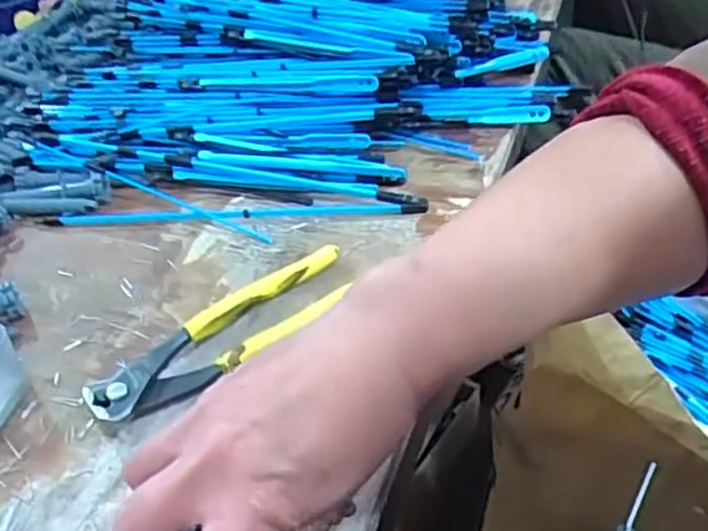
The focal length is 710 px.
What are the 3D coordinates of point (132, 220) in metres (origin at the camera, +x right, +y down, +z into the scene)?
(-0.152, -0.031, 0.490)

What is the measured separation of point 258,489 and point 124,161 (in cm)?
35.1

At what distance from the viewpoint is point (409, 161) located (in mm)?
526

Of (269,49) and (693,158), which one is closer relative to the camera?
(693,158)

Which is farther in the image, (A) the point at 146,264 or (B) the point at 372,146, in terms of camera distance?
(B) the point at 372,146

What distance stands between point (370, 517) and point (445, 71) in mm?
365

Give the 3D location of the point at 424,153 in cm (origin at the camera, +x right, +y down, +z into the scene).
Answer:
(5.2, -8.3, 53.1)

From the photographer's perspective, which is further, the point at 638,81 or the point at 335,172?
the point at 335,172

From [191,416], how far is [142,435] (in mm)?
100

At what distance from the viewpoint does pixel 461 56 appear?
0.574 meters

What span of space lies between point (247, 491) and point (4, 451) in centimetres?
16.9

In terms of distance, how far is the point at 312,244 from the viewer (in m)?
0.460

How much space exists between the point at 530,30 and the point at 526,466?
0.376 meters

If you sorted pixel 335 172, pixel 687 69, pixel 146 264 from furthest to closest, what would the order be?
pixel 335 172 > pixel 146 264 > pixel 687 69

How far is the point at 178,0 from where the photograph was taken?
2.053ft

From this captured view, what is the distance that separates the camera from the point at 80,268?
1.495ft

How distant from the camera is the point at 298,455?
9.41 inches

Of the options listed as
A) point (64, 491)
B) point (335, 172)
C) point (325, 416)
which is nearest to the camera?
point (325, 416)

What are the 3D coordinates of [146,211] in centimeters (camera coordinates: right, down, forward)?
(-14.4, -3.8, 49.5)

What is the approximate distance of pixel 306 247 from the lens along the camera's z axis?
0.458 m

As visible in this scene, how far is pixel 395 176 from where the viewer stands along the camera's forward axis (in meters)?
0.493

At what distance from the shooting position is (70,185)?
519 mm

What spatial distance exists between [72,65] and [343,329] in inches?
21.21
